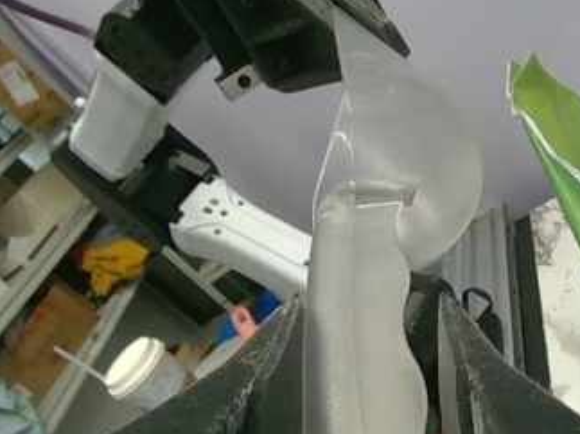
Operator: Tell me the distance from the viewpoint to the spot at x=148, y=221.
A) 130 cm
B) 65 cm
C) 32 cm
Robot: B
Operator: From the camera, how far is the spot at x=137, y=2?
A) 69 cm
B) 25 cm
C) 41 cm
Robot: C
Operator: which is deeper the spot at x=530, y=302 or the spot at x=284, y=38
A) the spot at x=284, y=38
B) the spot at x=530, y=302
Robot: B
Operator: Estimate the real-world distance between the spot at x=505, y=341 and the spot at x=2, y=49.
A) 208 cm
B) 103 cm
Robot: A
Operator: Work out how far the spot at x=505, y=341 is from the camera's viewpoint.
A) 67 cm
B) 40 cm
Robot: A
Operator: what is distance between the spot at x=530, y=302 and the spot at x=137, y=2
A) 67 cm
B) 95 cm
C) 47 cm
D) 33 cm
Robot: C
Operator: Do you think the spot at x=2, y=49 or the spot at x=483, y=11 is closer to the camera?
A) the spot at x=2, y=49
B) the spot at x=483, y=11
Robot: B
